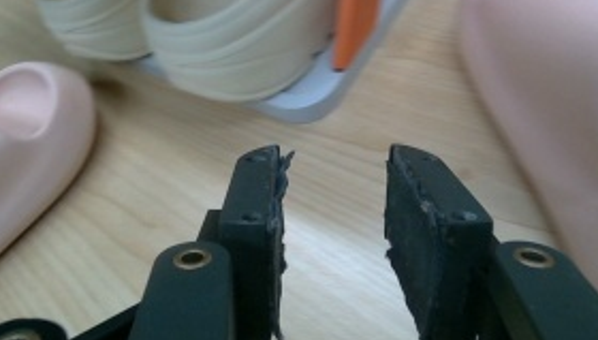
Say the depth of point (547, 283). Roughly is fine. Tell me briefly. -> Measured from the camera, point (547, 283) is 0.07 metres away.
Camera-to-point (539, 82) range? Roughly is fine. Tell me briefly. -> Seen from the camera, point (539, 82) lies at a depth of 0.16 metres.
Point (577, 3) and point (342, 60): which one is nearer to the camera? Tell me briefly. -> Of point (577, 3) and point (342, 60), the one in front from the camera's view is point (577, 3).
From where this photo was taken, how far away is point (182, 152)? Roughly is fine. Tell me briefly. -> The camera is separated from point (182, 152) by 0.26 metres.
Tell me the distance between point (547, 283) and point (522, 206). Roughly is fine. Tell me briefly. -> The estimated distance from point (522, 206) to point (547, 283) is 0.13 metres.
